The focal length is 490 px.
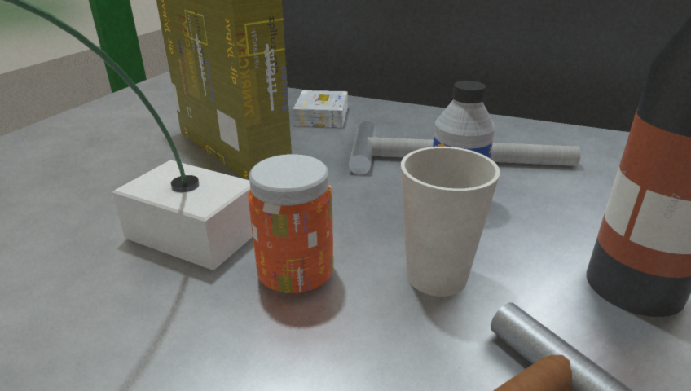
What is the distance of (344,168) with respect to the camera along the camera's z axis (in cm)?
60.9

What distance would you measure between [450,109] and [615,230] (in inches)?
7.24

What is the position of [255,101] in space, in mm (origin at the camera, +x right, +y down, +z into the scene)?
(-98, -102, 527)

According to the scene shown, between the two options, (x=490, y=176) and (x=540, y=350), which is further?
(x=490, y=176)

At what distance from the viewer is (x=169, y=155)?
64.4 cm

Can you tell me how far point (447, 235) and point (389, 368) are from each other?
0.347ft

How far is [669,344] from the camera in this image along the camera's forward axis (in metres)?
0.359

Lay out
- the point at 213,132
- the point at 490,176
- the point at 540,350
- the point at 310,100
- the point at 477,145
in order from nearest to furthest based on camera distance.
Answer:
the point at 540,350 < the point at 490,176 < the point at 477,145 < the point at 213,132 < the point at 310,100

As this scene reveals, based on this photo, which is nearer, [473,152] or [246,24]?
[473,152]

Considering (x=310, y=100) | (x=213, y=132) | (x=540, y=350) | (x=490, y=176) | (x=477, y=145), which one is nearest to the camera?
(x=540, y=350)

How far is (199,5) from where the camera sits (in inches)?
20.68

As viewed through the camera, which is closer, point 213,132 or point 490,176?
point 490,176

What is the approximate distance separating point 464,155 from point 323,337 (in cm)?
18.4

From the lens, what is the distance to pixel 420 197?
1.169 feet

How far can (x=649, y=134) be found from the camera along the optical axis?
1.103 feet

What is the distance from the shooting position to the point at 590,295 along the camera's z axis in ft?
1.330

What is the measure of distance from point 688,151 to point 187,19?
50.7 centimetres

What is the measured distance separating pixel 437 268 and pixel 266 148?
265mm

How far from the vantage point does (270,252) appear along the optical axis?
384 millimetres

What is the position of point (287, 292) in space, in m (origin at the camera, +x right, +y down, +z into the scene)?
(-0.048, 0.080, 0.400)

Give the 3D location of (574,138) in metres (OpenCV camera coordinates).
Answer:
(0.324, -0.080, 0.686)

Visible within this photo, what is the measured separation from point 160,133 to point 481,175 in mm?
499

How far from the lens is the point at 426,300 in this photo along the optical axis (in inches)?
15.75
